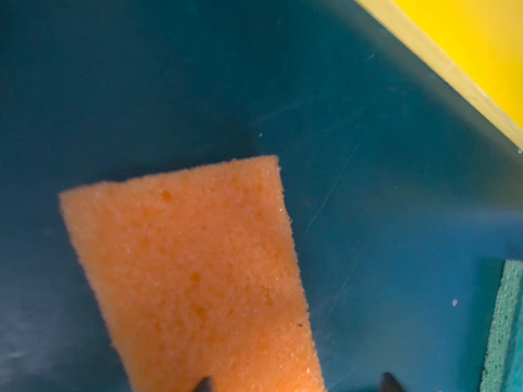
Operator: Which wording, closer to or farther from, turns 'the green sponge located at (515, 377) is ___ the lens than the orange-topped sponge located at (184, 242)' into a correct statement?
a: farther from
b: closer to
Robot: a: farther from
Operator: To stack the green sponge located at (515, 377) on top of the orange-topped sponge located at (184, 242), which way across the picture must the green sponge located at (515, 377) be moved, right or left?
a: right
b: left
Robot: b: left
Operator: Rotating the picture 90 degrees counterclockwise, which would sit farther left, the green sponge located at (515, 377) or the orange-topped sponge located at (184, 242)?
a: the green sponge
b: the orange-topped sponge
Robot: b: the orange-topped sponge
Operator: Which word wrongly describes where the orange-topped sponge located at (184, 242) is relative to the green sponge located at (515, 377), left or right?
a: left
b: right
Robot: b: right
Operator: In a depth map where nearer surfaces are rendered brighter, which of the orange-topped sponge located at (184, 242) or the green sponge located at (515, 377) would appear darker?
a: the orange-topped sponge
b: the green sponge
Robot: b: the green sponge
